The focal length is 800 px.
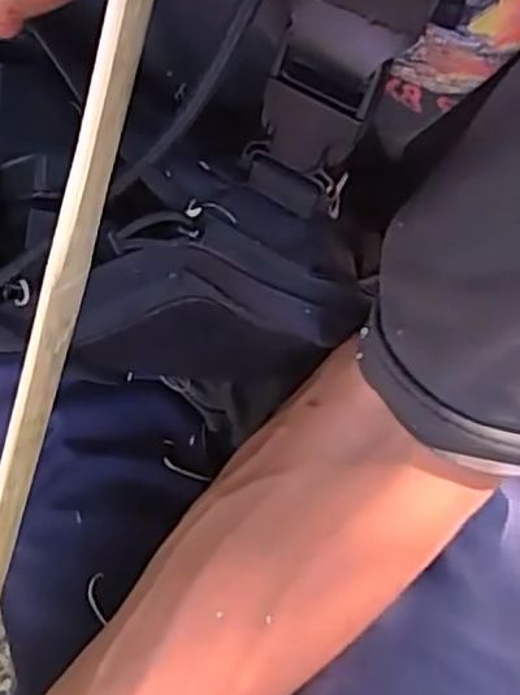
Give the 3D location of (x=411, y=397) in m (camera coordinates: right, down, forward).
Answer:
(0.044, 0.014, 0.255)

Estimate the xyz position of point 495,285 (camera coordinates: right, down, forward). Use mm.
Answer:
(58, -16, 218)

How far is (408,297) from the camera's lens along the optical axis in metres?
0.248

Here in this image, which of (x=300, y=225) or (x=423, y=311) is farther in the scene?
(x=300, y=225)

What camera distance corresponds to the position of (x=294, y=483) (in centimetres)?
28.1

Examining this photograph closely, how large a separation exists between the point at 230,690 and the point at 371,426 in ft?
0.354

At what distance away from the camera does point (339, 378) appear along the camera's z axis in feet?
0.927

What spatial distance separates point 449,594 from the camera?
1.045 feet

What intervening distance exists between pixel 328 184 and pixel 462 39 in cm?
5.8

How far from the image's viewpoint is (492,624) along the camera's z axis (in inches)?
12.75

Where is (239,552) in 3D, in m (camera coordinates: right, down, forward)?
(-0.009, 0.071, 0.285)

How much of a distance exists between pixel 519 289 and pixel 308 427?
9.7 cm

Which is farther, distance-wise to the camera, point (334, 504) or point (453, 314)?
point (334, 504)

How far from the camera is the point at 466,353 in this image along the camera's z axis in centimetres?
23.2

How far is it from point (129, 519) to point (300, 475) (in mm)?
196

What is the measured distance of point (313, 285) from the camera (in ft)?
0.928

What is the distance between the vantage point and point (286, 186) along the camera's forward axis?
272 millimetres

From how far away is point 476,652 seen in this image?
1.024ft

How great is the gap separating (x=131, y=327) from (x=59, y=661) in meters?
0.204

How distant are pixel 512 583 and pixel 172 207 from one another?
0.199 metres
